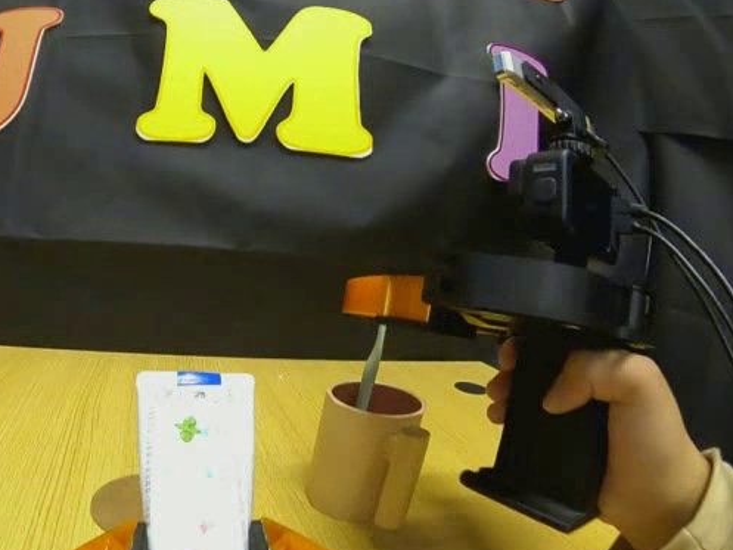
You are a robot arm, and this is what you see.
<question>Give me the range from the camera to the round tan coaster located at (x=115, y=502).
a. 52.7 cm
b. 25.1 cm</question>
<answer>b</answer>
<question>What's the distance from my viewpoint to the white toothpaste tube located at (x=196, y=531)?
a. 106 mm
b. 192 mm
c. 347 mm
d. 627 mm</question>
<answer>a</answer>
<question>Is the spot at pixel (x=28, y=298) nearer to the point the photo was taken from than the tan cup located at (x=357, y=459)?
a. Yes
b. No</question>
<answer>b</answer>
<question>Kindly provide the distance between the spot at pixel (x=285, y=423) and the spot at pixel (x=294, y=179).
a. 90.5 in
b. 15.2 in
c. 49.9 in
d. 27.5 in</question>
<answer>b</answer>
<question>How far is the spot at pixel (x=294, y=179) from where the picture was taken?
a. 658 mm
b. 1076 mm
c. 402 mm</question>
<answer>a</answer>
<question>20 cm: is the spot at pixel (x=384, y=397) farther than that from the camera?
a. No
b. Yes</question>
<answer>b</answer>
